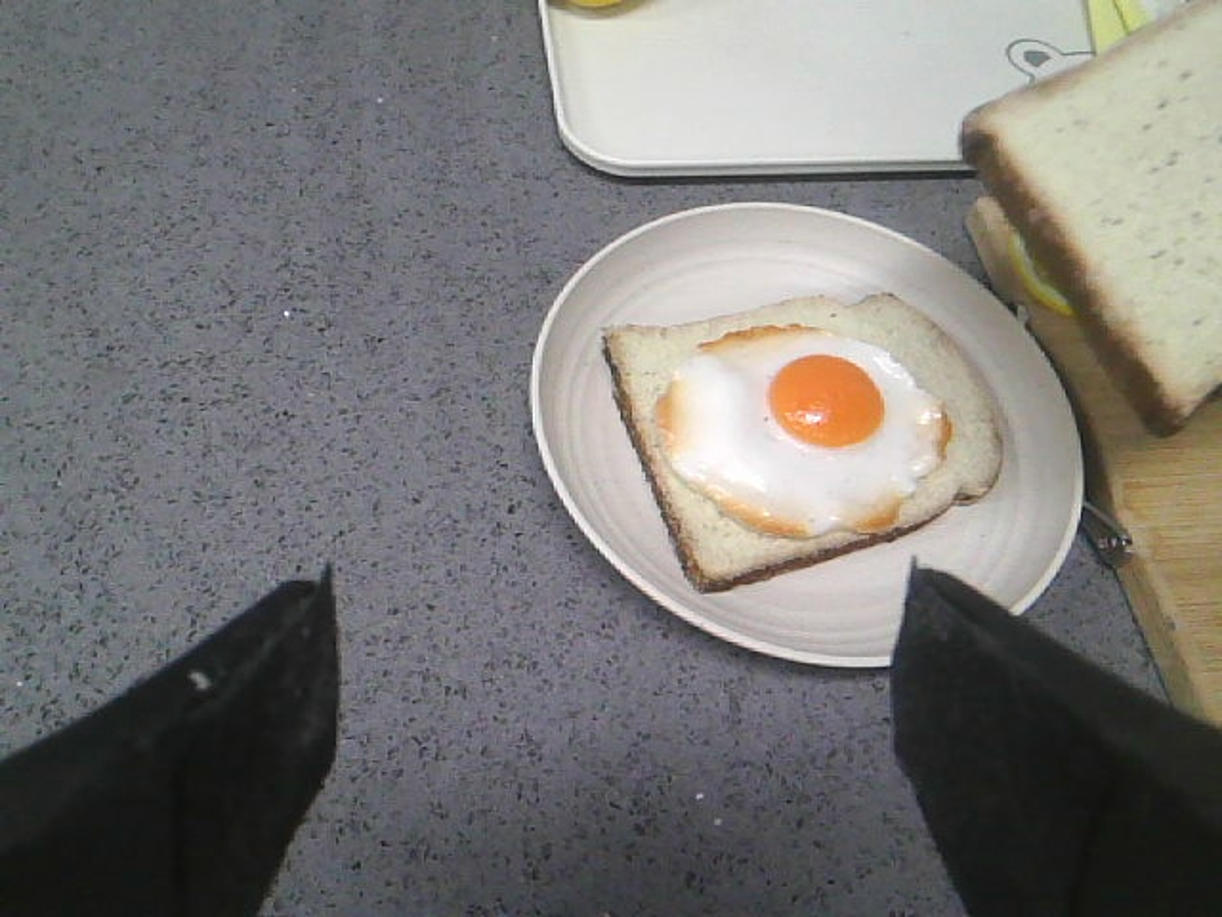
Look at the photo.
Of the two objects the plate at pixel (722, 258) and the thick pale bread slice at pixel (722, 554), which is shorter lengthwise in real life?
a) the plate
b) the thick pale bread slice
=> b
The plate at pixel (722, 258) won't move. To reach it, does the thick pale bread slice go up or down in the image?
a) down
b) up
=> b
